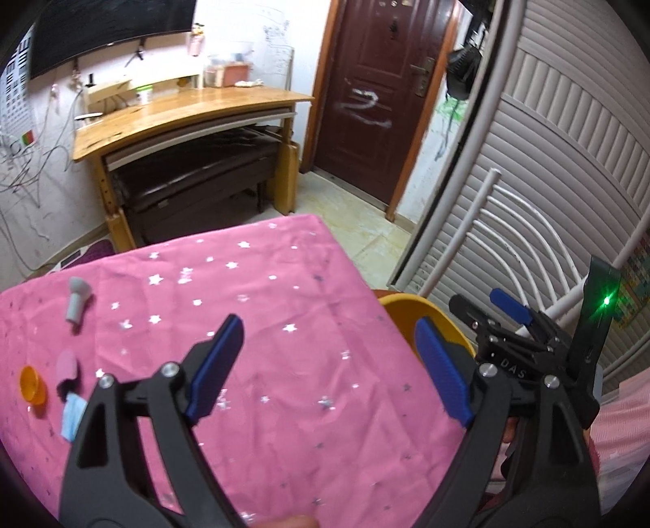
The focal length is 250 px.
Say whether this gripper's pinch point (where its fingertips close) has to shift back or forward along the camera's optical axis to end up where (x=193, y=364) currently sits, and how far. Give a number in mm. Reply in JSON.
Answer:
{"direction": "back", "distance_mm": 58}

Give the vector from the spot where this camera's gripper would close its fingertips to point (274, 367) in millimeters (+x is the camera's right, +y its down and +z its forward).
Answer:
(-46, 60, 64)

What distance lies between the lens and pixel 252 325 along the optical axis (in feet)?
0.72

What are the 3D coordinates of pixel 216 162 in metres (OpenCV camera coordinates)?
(-0.497, -0.414, 0.977)

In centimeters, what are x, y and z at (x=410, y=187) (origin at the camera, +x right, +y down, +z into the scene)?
(52.8, -44.9, 152.4)

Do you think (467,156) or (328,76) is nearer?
(467,156)

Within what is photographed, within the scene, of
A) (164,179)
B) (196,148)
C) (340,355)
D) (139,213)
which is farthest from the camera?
(196,148)

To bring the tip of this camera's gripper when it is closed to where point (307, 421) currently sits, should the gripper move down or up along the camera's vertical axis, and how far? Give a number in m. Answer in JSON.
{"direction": "down", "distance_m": 0.095}

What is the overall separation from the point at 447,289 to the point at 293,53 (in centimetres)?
196.4

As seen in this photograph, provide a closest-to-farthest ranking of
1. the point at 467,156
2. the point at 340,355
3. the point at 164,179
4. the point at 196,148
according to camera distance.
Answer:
the point at 340,355, the point at 467,156, the point at 164,179, the point at 196,148

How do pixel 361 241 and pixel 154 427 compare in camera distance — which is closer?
pixel 154 427

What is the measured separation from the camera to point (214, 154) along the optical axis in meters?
1.02

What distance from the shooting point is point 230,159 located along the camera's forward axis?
103.0 centimetres

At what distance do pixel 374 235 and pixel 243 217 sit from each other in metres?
0.83

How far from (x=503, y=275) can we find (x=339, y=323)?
33.24 inches

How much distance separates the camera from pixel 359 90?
4.689 feet

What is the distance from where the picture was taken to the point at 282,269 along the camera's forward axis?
272 millimetres

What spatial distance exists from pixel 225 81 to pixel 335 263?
57.75 inches

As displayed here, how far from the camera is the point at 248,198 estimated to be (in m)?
1.60

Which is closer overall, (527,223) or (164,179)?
(527,223)

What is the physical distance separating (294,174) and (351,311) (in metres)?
1.27

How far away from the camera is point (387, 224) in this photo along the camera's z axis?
1.70 metres

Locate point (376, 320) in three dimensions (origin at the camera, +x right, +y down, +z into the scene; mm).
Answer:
(49, 65, 247)

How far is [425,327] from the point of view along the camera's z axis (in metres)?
0.10

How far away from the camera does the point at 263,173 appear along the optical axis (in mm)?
1289

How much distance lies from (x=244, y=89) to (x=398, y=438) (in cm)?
153.0

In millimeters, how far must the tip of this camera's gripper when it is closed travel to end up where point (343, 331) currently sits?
109
